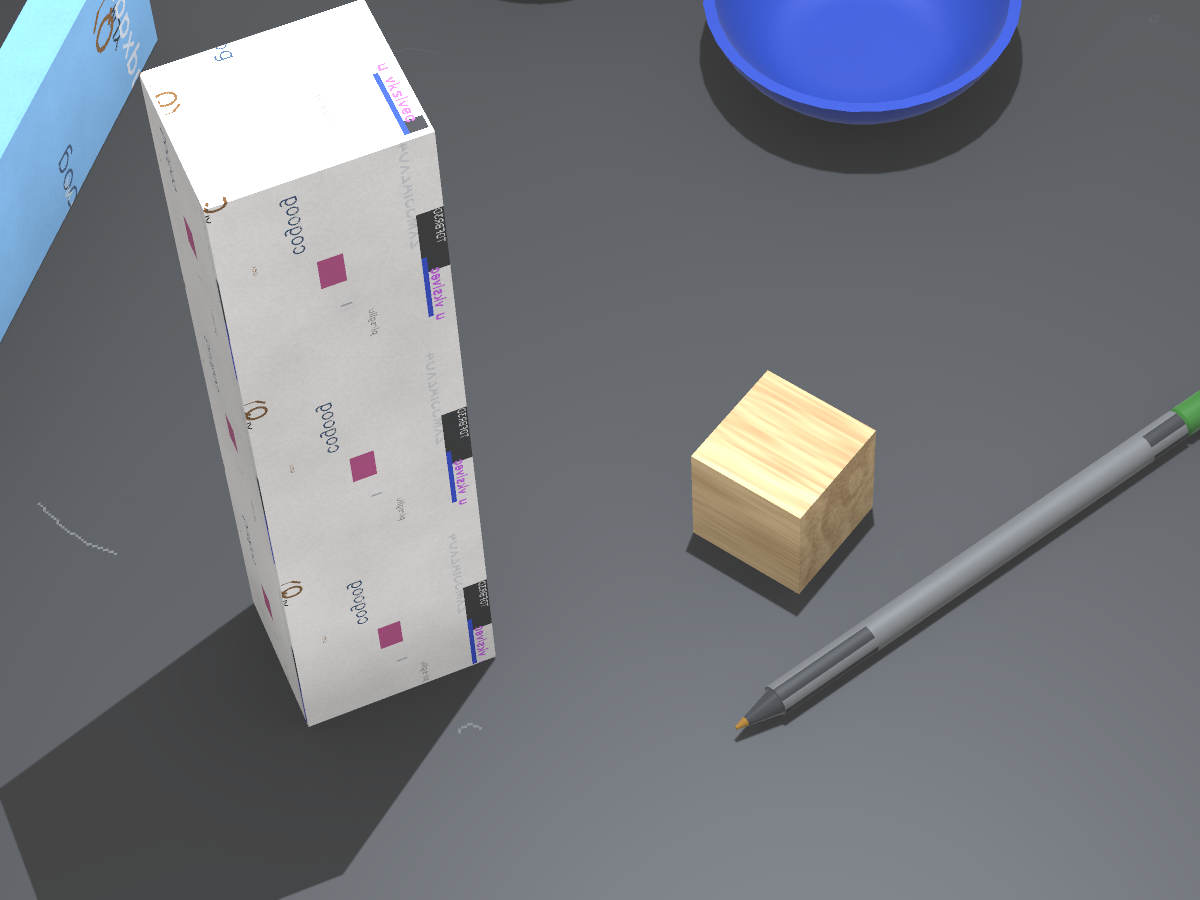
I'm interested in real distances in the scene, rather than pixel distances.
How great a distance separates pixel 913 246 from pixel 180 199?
252 millimetres

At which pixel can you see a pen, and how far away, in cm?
(975,563), 78.4 cm

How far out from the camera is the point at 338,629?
74.8 centimetres

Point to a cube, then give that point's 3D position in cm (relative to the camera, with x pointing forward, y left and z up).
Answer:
(783,481), at (77.2, -4.2, -0.7)

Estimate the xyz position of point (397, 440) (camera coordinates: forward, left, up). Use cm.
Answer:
(70.4, 4.2, 0.2)

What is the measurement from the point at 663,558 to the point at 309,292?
0.167 m

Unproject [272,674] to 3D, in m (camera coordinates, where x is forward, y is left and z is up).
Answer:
(0.782, 0.075, -0.052)

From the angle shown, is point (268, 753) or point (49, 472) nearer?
point (268, 753)

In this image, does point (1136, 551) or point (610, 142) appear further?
point (610, 142)

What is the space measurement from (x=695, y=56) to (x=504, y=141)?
0.187 ft

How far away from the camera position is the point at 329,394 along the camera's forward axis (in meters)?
0.683

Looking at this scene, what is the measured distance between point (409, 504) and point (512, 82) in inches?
7.80

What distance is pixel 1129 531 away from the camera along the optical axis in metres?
0.797

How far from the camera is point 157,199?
0.869 m

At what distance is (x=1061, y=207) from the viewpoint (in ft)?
2.809

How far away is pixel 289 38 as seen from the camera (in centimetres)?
65.1

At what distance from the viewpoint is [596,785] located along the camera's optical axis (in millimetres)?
761

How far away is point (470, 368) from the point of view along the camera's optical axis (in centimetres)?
83.3
